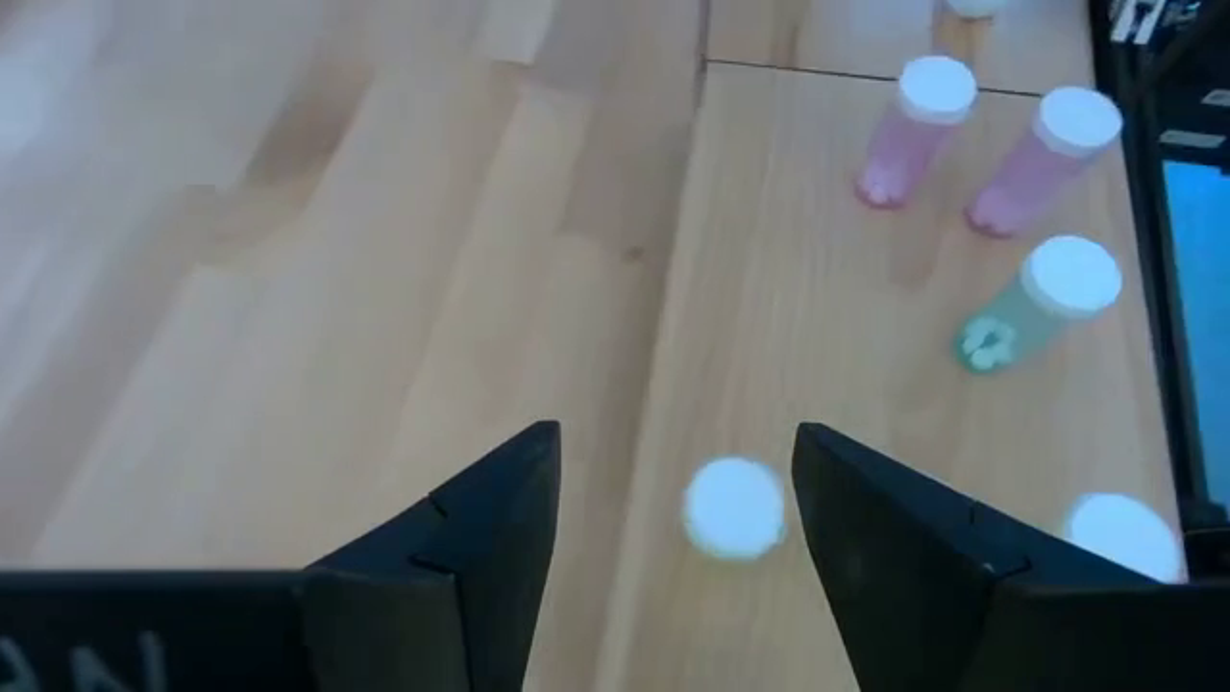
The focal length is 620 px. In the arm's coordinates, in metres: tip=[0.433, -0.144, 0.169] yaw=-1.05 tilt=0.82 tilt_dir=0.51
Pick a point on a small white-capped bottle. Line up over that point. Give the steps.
Small white-capped bottle: at (733, 508)
Going straight down, the gripper lands at: (647, 566)
Error right in the image ≈ 0.020 m
Error up in the image ≈ 0.006 m
Image right, in the arm's axes = (cos(yaw), sin(yaw)) = (cos(-1.05), sin(-1.05)) = (0.498, -0.867)
Image up, in the arm's axes = (-sin(yaw), cos(yaw)) = (0.867, 0.498)
Move = error right * image right + error up * image up = 0.020 * (0.498, -0.867) + 0.006 * (0.867, 0.498) = (0.015, -0.014) m
Target = tip + move = (0.433, -0.144) + (0.015, -0.014) = (0.448, -0.158) m
Distance to move = sqrt(0.015^2 + (-0.014)^2) = 0.021 m
Lined up to begin with (within 0.02 m)? 0.021 >= 0.02, so no
